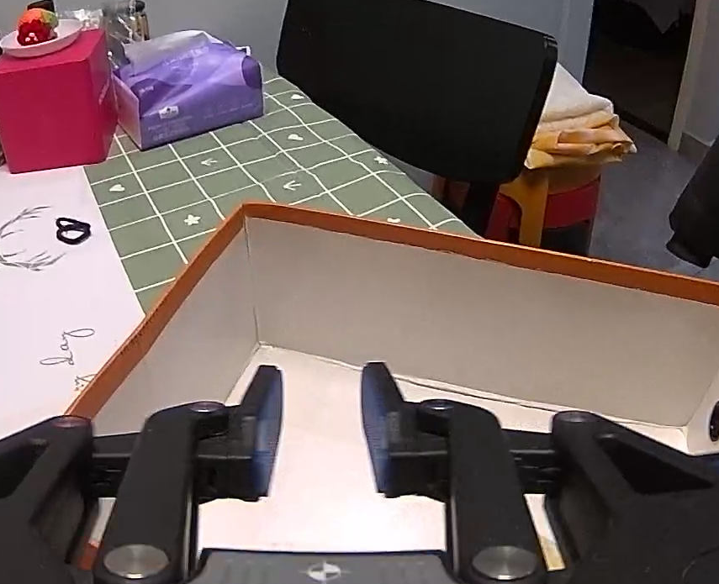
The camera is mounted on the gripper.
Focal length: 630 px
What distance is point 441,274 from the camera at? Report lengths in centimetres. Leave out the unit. 34
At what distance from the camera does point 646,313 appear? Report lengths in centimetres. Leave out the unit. 31
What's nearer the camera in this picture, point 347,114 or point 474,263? point 474,263
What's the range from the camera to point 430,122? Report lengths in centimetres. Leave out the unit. 68
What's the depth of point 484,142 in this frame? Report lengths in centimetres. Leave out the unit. 63
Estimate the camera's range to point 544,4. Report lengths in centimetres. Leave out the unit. 123
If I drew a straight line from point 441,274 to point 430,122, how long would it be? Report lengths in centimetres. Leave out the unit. 39
